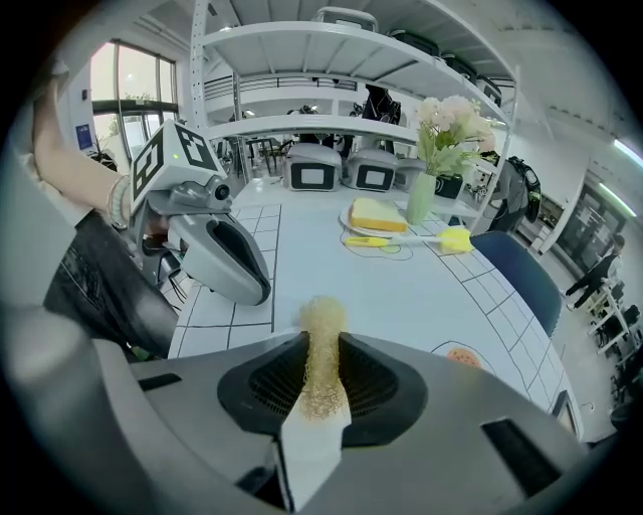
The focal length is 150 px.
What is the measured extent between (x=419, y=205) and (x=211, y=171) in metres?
0.394

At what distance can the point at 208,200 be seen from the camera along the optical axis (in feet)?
0.424

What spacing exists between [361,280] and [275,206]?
0.321m

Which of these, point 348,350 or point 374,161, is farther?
point 374,161

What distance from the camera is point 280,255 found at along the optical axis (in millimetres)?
251

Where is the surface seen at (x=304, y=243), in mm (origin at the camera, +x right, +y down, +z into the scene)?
(-37, -28, 278)

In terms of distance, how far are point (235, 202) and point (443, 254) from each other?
2.956 ft

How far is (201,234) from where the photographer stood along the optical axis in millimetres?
105

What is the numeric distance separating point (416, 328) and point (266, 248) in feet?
0.863

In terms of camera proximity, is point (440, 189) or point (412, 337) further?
point (440, 189)

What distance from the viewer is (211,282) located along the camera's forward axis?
108mm

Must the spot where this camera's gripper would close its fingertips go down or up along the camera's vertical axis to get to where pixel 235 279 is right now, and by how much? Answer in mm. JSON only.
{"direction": "up", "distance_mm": 37}

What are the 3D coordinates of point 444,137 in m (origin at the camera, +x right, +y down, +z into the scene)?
(0.214, -0.217, 0.184)

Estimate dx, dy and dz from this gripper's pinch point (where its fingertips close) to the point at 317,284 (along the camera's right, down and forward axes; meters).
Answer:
(-0.003, -0.018, 0.103)

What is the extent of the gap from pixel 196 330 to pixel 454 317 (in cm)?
34.1

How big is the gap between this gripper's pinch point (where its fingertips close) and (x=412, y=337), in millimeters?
124

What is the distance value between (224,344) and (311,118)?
743 millimetres

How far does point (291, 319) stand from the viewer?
0.169 meters

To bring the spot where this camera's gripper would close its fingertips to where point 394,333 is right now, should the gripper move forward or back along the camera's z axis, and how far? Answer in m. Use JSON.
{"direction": "forward", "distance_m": 0.050}

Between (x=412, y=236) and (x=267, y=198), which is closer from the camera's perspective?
(x=412, y=236)

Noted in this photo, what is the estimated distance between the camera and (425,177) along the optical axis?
27.7 centimetres

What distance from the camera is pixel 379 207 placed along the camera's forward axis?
12.65 inches

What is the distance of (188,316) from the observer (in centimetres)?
15.7

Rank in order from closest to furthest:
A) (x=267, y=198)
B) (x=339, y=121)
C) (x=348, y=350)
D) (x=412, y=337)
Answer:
1. (x=348, y=350)
2. (x=412, y=337)
3. (x=339, y=121)
4. (x=267, y=198)

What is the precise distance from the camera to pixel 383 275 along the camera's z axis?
0.224 meters

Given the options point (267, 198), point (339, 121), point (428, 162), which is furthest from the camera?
point (267, 198)

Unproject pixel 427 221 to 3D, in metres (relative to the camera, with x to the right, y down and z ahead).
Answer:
(0.285, -0.103, 0.369)
